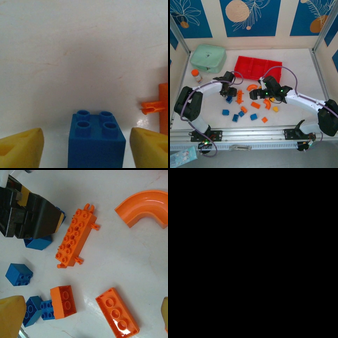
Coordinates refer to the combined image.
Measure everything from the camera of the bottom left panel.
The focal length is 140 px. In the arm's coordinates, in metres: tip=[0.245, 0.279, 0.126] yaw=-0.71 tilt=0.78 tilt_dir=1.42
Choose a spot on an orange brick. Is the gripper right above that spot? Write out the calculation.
Orange brick: at (117, 311)
Spot straight below the gripper: (131, 290)
Error right in the picture ≈ -0.019 m
Error up in the picture ≈ -0.029 m
Picture right, in the arm's axes = (cos(yaw), sin(yaw)) = (cos(-0.71), sin(-0.71)) = (0.758, -0.652)
Picture up, in the arm's axes = (-sin(yaw), cos(yaw)) = (0.652, 0.758)
Move = error right · picture right + error up · picture up = -0.019 · (0.758, -0.652) + (-0.029) · (0.652, 0.758) = (-0.033, -0.010) m
Goal = tip + move = (0.245, 0.279) + (-0.033, -0.010) = (0.212, 0.269) m
Length of the move = √((-0.033)² + (-0.010)²) = 0.034 m
Lined up (within 0.02 m)? 0.034 ≥ 0.02, so no
